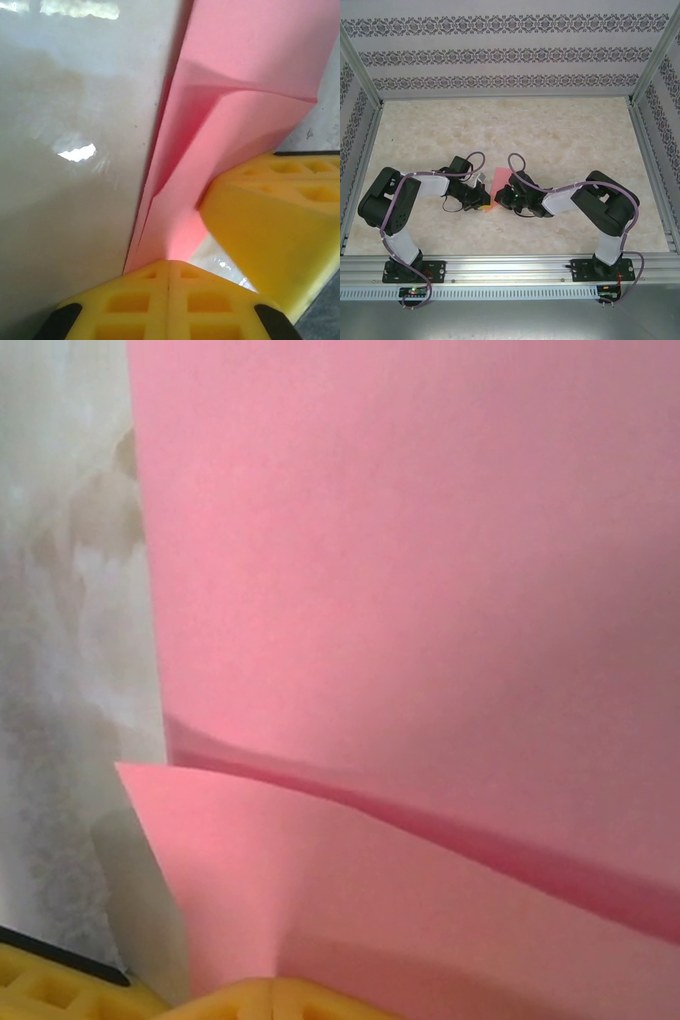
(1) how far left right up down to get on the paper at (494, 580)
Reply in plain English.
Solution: To line the gripper up with the paper at (494, 580), it should move 20 millimetres right and 60 millimetres up.
